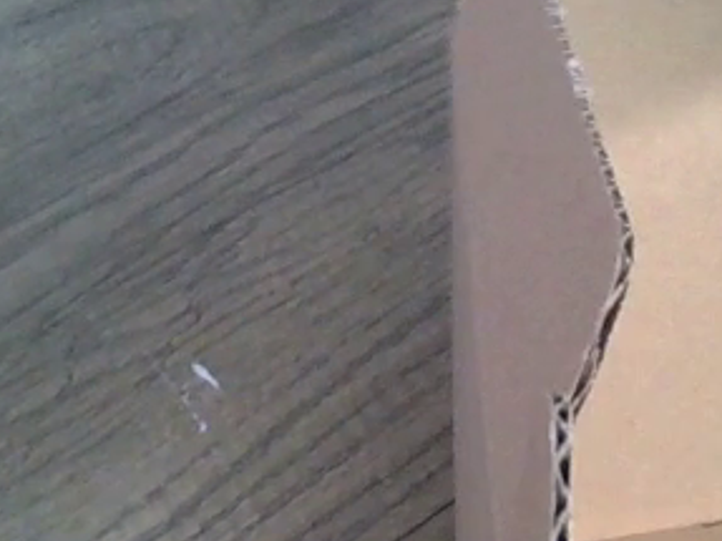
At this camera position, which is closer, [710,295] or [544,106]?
[544,106]

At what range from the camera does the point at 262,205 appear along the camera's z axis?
36.3 cm

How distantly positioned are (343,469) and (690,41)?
0.585ft

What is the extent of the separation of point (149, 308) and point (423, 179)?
109 millimetres

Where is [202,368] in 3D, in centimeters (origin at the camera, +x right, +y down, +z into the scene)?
(-5.2, 3.3, 33.9)

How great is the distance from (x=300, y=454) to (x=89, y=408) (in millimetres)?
69

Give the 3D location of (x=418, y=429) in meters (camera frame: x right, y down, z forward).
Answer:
(0.020, 0.055, 0.339)

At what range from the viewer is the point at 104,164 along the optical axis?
361mm

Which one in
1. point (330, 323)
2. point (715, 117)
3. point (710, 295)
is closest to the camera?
point (715, 117)

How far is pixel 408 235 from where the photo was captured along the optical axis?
365 millimetres

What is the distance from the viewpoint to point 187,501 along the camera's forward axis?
0.32m

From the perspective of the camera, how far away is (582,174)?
95 millimetres

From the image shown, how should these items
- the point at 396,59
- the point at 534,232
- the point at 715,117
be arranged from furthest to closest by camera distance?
the point at 396,59 → the point at 715,117 → the point at 534,232

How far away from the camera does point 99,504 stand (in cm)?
31.9

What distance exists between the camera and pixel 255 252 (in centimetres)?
35.6

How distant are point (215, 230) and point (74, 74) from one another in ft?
0.24

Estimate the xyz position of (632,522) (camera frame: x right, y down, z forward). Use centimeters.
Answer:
(9.0, 8.3, 31.3)

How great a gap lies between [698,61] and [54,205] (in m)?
0.22

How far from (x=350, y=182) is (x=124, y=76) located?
8.7cm

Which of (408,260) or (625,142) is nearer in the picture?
(625,142)

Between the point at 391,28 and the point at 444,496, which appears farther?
the point at 391,28

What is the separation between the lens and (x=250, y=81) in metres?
0.38

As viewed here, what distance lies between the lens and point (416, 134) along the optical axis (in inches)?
14.97
